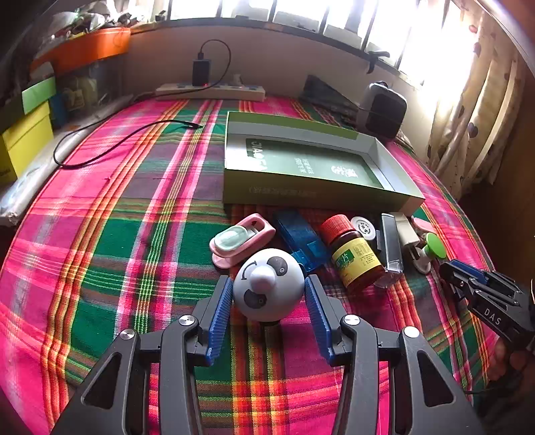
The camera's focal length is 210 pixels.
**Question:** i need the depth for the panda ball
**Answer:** 4.1 inches

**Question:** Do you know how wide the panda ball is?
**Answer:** 1.7 inches

